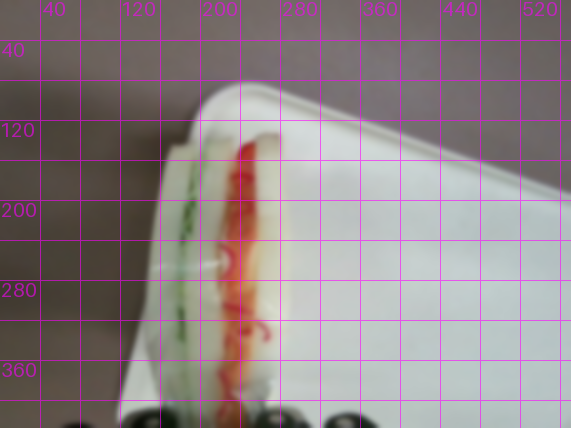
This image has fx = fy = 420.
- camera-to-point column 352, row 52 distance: 0.256 m.
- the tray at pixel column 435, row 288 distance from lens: 0.305 m.
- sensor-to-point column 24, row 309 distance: 0.270 m.
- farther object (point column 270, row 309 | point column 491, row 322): Point column 491, row 322.
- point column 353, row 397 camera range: 0.321 m.
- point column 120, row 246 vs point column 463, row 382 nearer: Point column 120, row 246.
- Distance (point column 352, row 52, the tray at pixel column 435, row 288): 0.173 m.
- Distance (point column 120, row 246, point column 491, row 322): 0.276 m.
